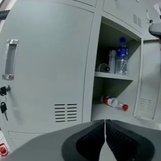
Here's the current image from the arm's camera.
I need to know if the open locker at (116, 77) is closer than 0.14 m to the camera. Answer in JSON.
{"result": false}

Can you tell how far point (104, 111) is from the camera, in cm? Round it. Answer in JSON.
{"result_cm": 39}

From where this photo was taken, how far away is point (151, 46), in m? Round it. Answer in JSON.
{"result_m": 0.25}

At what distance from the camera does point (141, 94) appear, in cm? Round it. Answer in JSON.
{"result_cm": 29}

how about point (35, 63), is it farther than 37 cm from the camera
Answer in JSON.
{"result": false}

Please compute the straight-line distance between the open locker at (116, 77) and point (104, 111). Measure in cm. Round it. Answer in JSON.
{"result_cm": 21}

